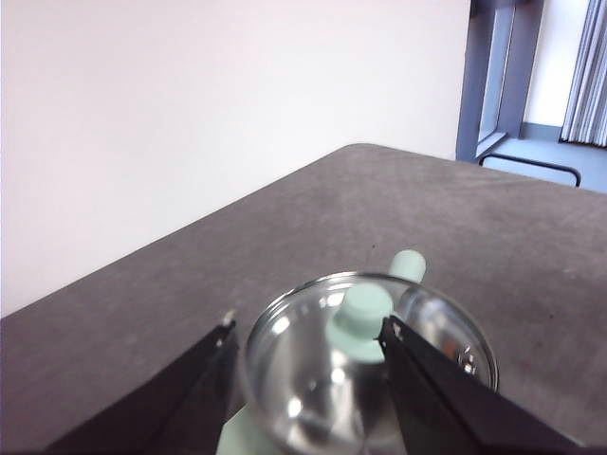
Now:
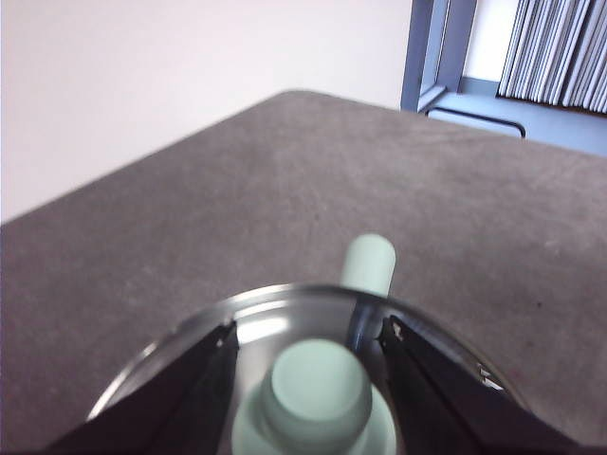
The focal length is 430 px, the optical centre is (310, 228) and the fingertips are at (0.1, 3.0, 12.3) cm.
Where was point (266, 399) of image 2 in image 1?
[344, 308]
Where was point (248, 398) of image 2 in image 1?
[333, 315]
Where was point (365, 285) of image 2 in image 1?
[402, 276]
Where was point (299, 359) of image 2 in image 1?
[361, 289]
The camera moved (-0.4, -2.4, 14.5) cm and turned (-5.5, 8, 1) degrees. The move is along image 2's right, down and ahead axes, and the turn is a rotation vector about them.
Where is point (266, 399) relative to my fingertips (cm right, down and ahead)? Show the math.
In image 1: (344, 308)
Lens distortion: small
Without the rotation = (344, 308) rotated by (5.5, -8, -1) degrees = (285, 266)
Parallax in y = 266 − 399 = -133 px
Pixels from centre = 266 − 228 = 38 px
Depth = (focal length × move down − pixels from centre × move ahead) ÷ parallax = (430 × (-2.4) − 38 × 14.5) ÷ (-133) = (-1032 − 551) ÷ (-133) = -1583 ÷ (-133) = 11.9 cm
Right of the camera = (x − centre x) × depth ÷ focal length = (266 − 310) × 11.9 ÷ 430 = -1.2 cm
Down from the camera = (y − centre y) × depth ÷ focal length = (399 − 228) × 11.9 ÷ 430 = 4.7 cm
From the fingertips = (right, down, depth) − fingertips = (-1.2, 4.7, 11.9) − (0.1, 3.0, 12.3) = (-1.3, 1.7, -0.4) cm
Between the fingers? maybe
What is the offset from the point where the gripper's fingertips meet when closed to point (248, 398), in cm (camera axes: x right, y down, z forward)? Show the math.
In image 1: (333, 315)
Lens distortion: small
Without the rotation = (333, 315) rotated by (5.5, -8, -1) degrees = (274, 273)
Parallax in y = 273 − 398 = -125 px
Pixels from centre = 273 − 228 = 45 px
Depth = (focal length × move down − pixels from centre × move ahead) ÷ parallax = (430 × (-2.4) − 45 × 14.5) ÷ (-125) = (-1032 − 652.5) ÷ (-125) = -1684.5 ÷ (-125) = 13.5 cm
Right of the camera = (x − centre x) × depth ÷ focal length = (248 − 310) × 13.5 ÷ 430 = -1.9 cm
Down from the camera = (y − centre y) × depth ÷ focal length = (398 − 228) × 13.5 ÷ 430 = 5.3 cm
From the fingertips = (right, down, depth) − fingertips = (-1.9, 5.3, 13.5) − (0.1, 3.0, 12.3) = (-2.0, 2.3, 1.2) cm
Between the fingers? no
